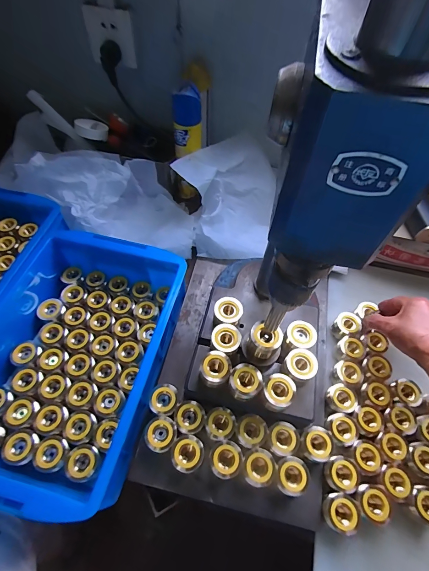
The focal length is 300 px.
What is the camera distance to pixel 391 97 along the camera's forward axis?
11.2cm

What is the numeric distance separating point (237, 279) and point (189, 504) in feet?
1.839

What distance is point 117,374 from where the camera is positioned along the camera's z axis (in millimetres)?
440

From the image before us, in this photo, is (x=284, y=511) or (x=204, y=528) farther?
(x=204, y=528)

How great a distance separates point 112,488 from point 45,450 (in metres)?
0.097

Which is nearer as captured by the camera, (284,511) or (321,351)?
(284,511)

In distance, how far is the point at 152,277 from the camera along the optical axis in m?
0.546

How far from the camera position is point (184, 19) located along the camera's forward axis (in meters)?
0.499

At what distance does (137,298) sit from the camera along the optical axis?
0.521 m

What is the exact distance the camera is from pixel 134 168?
607 millimetres

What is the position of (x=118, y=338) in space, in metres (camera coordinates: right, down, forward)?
(-0.148, 0.082, 0.471)

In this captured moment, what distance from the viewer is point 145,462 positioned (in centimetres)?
39.5

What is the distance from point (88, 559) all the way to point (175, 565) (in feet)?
0.611

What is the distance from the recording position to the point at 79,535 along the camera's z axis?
60.5 cm

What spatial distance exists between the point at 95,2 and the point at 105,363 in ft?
1.923

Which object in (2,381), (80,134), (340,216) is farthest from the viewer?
(80,134)

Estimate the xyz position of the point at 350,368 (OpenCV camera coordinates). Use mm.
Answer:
(210, 128, 467)

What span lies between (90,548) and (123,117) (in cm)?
88.3

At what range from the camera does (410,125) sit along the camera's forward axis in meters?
0.117

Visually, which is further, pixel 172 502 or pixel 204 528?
pixel 204 528

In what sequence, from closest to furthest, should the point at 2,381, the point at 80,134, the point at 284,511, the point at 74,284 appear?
the point at 284,511 < the point at 2,381 < the point at 74,284 < the point at 80,134

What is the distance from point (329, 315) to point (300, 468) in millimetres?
260

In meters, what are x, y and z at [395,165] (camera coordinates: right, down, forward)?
(0.076, -0.051, 0.128)
